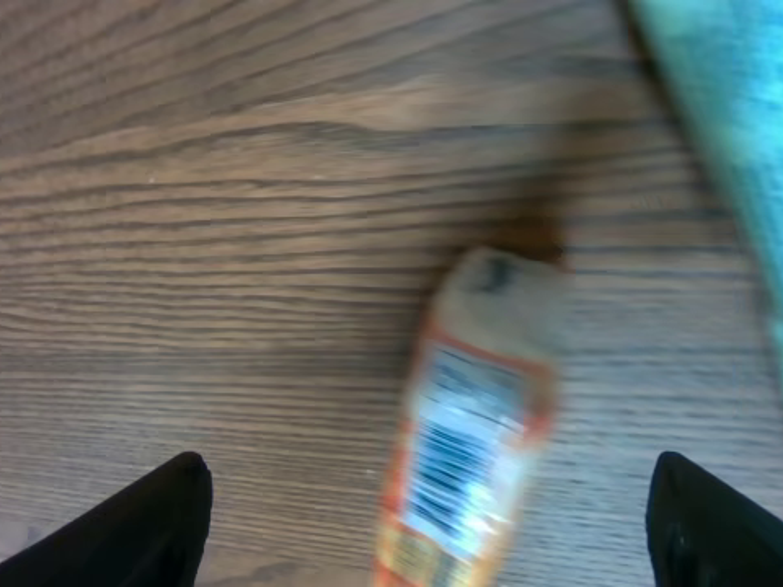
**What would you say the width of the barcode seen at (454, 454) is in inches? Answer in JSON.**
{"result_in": 0.7}

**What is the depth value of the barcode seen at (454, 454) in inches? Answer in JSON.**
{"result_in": 5.1}

